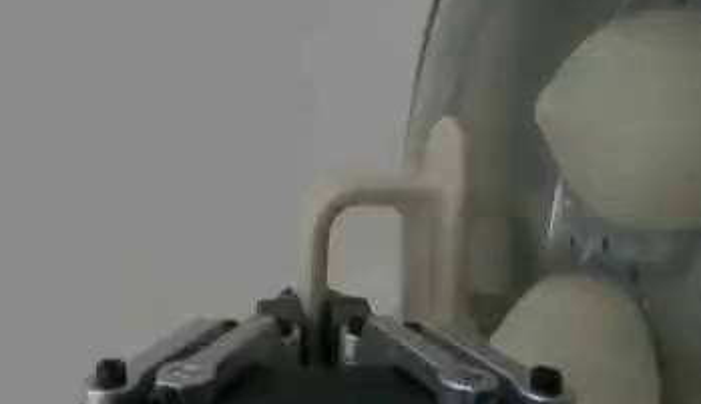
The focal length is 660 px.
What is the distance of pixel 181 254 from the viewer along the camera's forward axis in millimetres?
517

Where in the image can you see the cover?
(603, 9)

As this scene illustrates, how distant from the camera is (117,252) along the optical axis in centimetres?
51.1

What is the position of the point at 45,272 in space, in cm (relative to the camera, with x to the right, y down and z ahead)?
(-24.0, 5.6, 50.4)

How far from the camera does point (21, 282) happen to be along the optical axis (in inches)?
19.78

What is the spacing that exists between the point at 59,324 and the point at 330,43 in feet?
1.010

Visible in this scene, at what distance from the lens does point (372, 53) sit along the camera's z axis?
1.722ft

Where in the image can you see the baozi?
[655,117]

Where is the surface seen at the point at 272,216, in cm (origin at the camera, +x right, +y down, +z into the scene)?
(-6.3, 1.0, 52.4)

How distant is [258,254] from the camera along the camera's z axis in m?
0.524

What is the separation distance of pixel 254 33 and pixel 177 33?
0.200ft

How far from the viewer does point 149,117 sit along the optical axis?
0.508 meters

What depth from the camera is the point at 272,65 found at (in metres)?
0.517

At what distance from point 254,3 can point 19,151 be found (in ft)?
0.723

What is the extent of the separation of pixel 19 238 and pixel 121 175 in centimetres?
9.4

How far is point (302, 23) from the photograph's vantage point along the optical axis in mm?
517
